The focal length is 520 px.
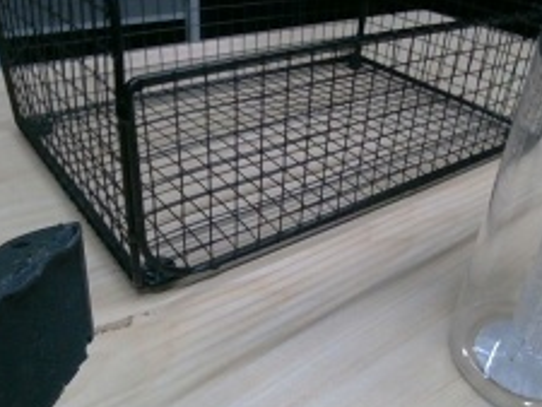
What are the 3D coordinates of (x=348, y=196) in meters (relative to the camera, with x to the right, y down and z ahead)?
(0.047, -0.004, 0.313)

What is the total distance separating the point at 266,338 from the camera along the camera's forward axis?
0.22m

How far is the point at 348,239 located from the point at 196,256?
0.08 m

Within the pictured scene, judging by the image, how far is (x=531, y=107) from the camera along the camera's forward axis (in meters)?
0.16

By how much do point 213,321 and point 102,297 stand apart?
0.171ft

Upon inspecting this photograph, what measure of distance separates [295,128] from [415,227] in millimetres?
131

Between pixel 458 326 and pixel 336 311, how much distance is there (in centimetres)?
5.3

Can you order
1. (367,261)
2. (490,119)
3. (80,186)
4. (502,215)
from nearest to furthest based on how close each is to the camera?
(502,215) → (367,261) → (80,186) → (490,119)

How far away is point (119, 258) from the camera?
25.0cm

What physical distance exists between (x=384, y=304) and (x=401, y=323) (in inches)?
0.53

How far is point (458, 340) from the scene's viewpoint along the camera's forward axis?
0.20 meters

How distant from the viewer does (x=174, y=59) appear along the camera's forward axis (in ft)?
1.69

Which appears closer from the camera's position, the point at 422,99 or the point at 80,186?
the point at 80,186

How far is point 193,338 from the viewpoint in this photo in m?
0.22

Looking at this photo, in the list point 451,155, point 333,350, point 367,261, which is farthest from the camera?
point 451,155

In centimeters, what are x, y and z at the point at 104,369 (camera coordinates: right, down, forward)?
(-6.3, 6.4, 20.1)

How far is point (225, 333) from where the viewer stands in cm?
21.9

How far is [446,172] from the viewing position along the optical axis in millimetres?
338

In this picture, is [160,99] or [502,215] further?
[160,99]

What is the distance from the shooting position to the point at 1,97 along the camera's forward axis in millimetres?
417

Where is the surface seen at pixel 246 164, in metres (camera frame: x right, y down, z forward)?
(-0.015, -0.025, 0.337)

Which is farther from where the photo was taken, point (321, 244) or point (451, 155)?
point (451, 155)

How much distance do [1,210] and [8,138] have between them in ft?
0.30
